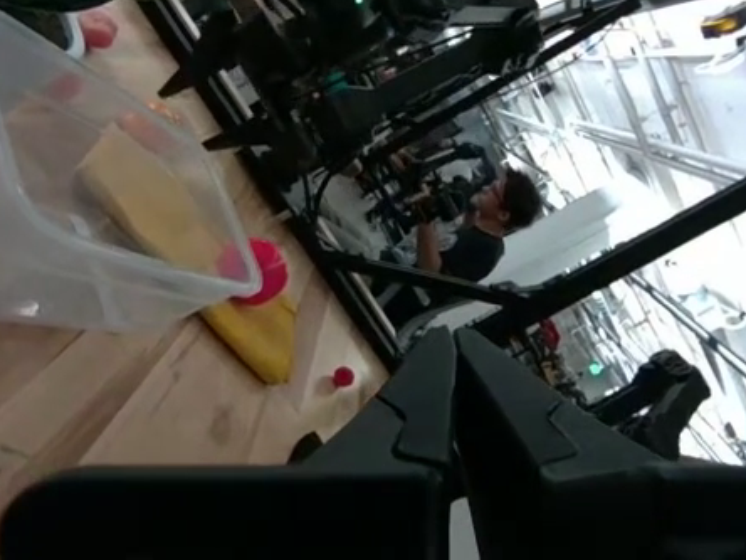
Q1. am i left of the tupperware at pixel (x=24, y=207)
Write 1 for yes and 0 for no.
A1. 0

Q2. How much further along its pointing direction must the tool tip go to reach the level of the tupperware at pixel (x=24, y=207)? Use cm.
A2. 9.0

